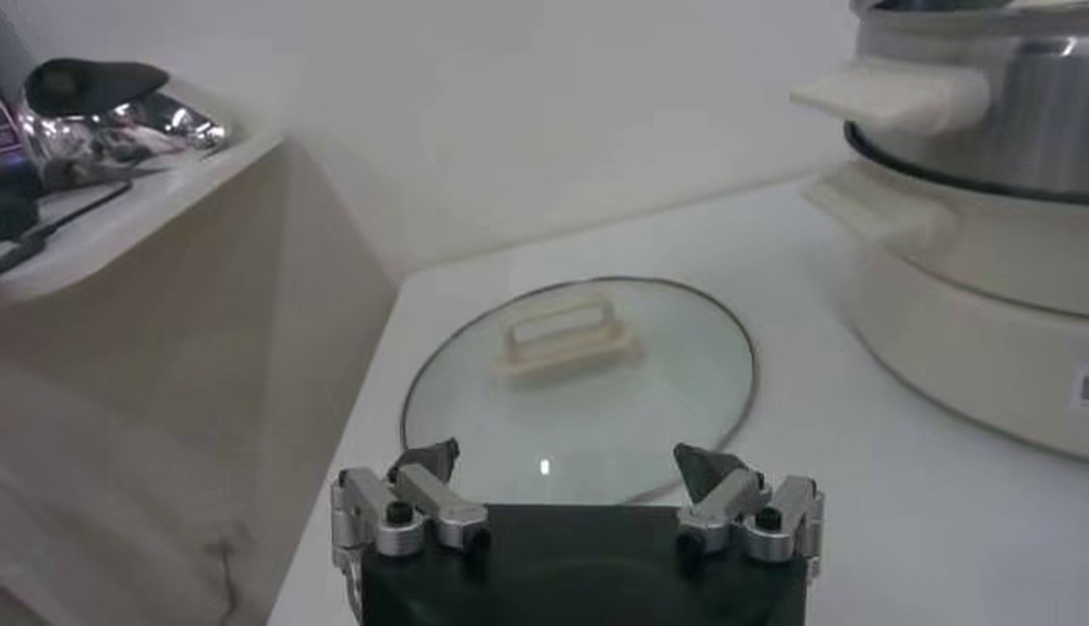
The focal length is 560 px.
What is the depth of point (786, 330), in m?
0.435
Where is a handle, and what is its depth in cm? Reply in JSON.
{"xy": [921, 99], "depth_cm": 24.2}
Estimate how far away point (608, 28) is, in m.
0.558
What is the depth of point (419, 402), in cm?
47.7
